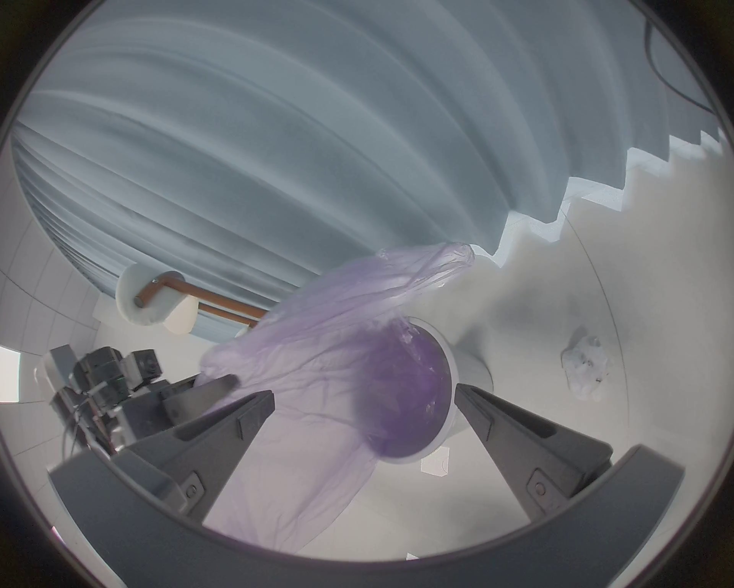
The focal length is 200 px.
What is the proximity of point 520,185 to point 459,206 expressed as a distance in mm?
149

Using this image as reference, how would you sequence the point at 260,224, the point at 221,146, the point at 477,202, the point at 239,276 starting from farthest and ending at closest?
the point at 239,276 > the point at 260,224 > the point at 477,202 > the point at 221,146

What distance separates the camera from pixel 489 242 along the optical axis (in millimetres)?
409

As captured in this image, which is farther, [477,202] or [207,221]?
[207,221]

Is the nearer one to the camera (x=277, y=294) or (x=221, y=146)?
(x=221, y=146)

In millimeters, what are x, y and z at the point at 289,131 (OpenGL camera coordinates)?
(-144, 311, -293)

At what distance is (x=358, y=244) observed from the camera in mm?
600

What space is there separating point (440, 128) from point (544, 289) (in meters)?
0.373

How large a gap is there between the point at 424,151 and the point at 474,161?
134 mm

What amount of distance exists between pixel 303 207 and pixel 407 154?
31.7 centimetres

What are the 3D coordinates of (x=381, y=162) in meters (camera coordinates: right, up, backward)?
(0.031, 0.266, -0.349)

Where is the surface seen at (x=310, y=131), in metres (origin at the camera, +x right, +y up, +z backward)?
(-0.107, 0.318, -0.306)

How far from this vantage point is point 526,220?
398 mm

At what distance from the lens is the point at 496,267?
0.437 m

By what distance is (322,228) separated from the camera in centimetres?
53.6

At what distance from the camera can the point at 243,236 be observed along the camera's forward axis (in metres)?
0.447

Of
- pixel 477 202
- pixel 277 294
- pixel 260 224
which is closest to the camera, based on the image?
pixel 477 202

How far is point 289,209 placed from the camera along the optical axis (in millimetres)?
477

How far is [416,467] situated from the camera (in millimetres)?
376

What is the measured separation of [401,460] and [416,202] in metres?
0.502

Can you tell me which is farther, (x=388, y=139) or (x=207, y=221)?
(x=207, y=221)

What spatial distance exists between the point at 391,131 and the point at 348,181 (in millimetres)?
157

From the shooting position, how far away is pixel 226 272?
68.0 cm
